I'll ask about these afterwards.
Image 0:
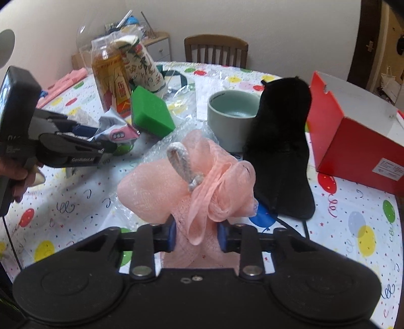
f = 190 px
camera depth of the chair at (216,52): 104.3 centimeters
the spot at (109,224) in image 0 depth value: 21.0 centimeters
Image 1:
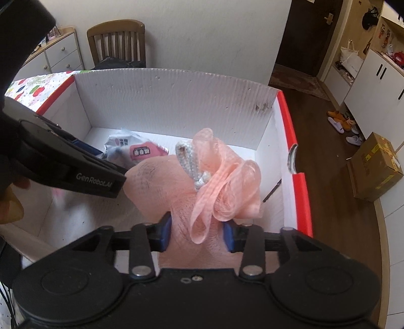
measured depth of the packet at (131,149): 16.6 centimeters
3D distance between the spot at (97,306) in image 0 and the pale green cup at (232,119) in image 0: 22.6 centimeters
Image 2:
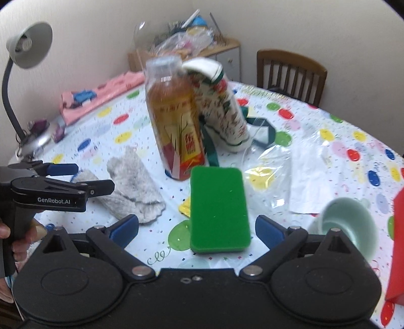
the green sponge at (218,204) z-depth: 21.5 centimeters
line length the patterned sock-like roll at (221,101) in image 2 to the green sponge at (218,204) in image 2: 13.0 centimeters
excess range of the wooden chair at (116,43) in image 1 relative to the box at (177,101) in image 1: 62.8 centimeters
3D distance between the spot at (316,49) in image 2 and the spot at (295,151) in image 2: 90.0 centimeters
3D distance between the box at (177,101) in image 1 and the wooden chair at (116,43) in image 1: 103.2 centimeters
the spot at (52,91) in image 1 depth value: 34.0 centimeters
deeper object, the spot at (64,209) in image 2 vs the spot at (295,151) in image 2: the spot at (295,151) in image 2
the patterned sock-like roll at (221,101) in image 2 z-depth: 22.9 centimeters
